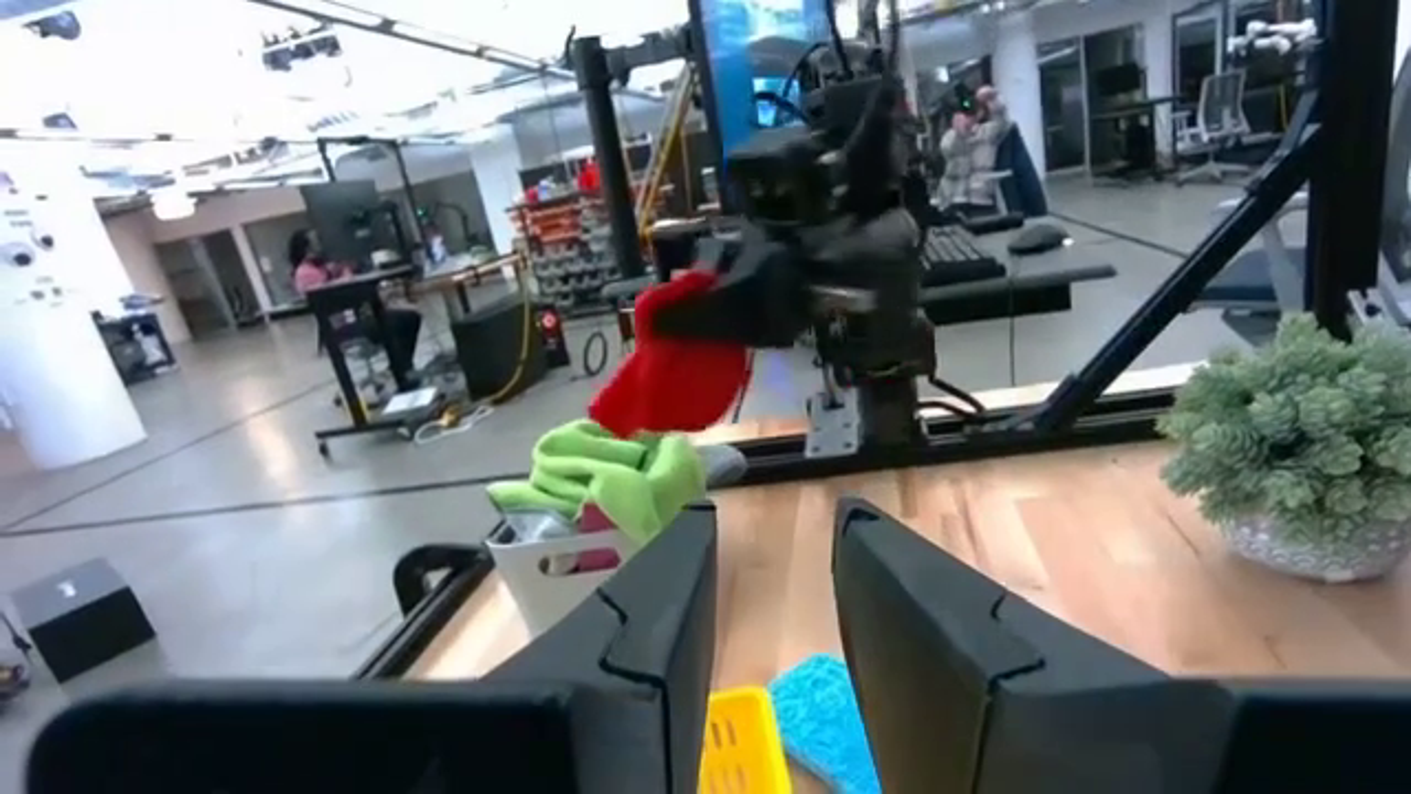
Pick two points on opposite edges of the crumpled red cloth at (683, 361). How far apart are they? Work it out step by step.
Physical span ≈ 6.8 cm
Edge pixels: (636, 341), (743, 387)
Apparent span = √((743 - 636)² + (387 - 341)²) = 116 px
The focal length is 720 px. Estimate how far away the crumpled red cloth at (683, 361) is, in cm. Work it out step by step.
Distance from the camera = focal length · physical span / apparent span = 720 · 6.8 / 116 = 42.2 cm
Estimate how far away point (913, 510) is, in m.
0.58
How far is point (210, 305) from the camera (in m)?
5.44
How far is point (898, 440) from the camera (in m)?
0.66
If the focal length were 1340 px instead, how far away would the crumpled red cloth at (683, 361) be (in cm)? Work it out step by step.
Distance from the camera = focal length · physical span / apparent span = 1340 · 6.8 / 116 = 78.6 cm
